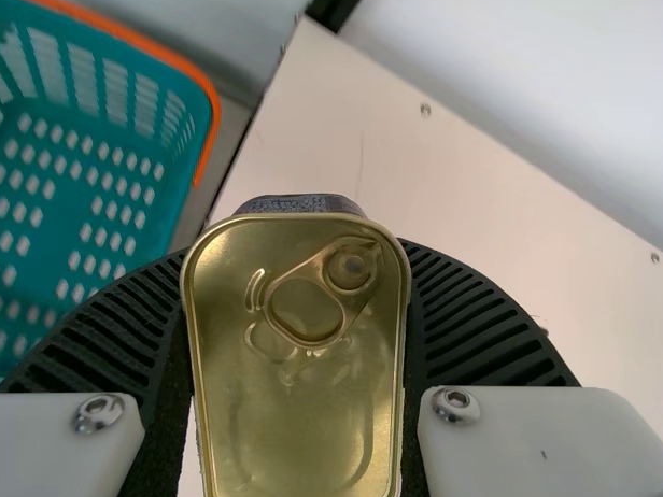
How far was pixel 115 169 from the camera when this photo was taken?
1.751 ft

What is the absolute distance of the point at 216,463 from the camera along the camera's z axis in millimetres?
108

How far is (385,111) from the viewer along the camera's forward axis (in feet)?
1.52

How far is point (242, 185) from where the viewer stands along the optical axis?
38.9 centimetres

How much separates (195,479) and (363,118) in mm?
373

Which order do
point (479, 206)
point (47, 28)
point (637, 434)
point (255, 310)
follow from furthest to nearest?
point (479, 206) > point (47, 28) > point (255, 310) > point (637, 434)

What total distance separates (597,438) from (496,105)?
553 mm

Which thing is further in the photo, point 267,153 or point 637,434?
point 267,153

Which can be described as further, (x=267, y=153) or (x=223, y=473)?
(x=267, y=153)

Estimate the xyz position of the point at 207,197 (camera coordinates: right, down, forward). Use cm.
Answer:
(-12.6, -5.2, 42.5)

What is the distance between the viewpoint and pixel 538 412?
0.213ft

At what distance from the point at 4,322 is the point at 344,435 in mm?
515

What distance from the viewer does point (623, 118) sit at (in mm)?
497

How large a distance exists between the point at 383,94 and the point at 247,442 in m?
0.43

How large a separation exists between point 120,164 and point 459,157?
0.42 metres

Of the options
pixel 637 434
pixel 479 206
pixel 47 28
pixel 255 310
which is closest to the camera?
pixel 637 434

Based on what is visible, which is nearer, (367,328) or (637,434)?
(637,434)

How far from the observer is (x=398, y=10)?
0.45 m

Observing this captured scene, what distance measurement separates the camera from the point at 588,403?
0.07 metres

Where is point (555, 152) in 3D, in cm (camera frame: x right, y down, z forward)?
(31.7, -13.6, 58.5)

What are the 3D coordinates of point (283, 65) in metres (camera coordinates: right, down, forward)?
(-0.048, -0.186, 0.422)

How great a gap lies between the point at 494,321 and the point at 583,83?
49.5 cm

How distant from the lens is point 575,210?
571mm
